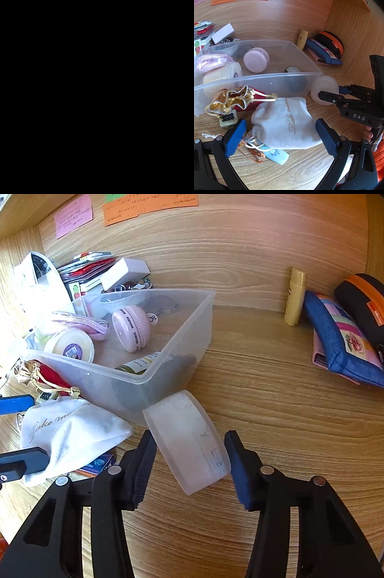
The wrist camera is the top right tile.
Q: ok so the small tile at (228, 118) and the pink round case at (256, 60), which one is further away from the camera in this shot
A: pink round case
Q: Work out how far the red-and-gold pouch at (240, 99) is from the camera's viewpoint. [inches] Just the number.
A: 3.3
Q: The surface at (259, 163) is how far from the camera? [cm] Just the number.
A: 9.9
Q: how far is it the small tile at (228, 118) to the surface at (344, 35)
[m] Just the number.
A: 0.495
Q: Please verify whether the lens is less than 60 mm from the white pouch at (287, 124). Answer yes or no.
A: no
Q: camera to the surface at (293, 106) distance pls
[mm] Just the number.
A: 123
